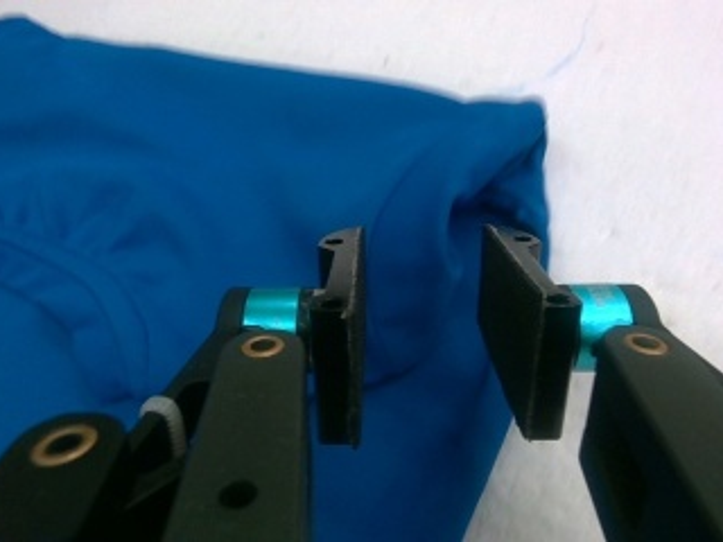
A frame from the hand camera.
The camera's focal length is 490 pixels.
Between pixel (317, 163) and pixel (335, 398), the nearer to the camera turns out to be pixel (335, 398).
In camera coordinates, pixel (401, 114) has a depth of 7 inches.
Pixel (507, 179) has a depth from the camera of 6 inches.
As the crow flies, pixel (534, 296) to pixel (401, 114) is 5 inches.
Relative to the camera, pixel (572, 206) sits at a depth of 6 inches.
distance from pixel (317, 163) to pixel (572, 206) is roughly 4 inches
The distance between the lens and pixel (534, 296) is 3 inches.
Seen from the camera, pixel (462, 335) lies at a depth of 5 inches.
